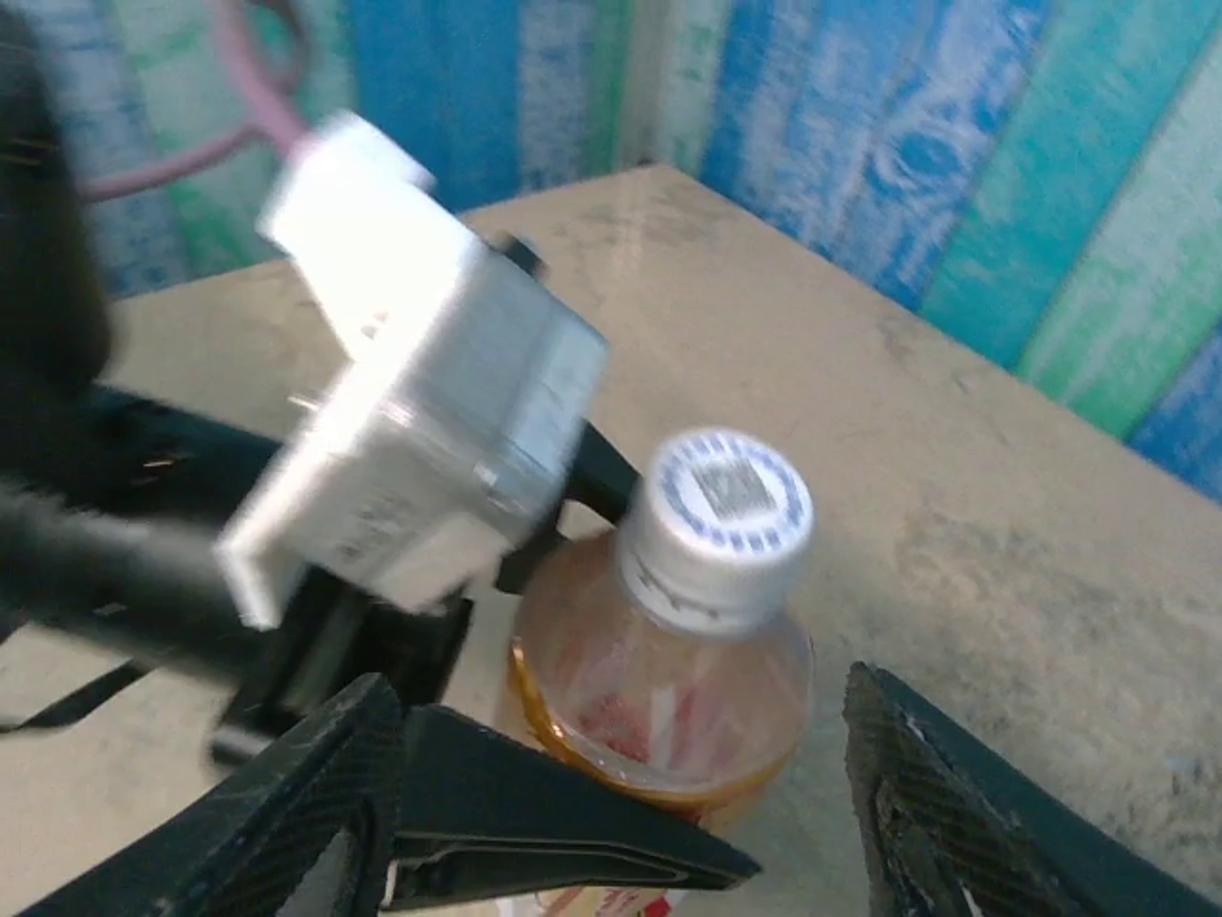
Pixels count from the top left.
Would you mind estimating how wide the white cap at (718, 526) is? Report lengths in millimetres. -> around 30 mm
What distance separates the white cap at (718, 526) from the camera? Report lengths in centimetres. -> around 11.9 cm
